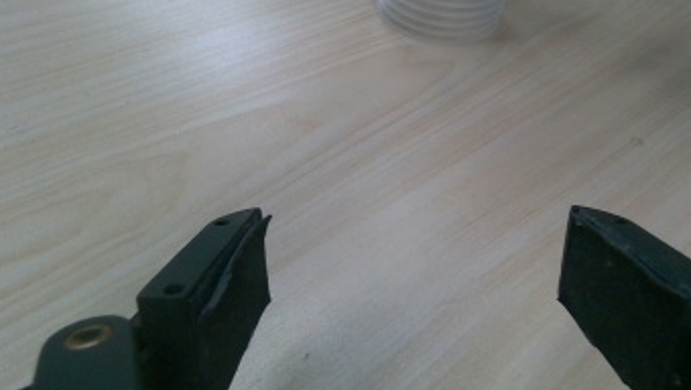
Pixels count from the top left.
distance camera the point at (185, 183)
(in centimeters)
About 17.0 centimeters.
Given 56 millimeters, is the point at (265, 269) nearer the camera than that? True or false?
False
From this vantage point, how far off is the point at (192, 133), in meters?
Estimated at 0.185 meters.
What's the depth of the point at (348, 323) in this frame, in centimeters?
It's roughly 14.1 centimeters from the lens.
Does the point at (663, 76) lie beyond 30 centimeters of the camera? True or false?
False
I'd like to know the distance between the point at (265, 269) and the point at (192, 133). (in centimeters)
Estimated: 10.4 centimeters.
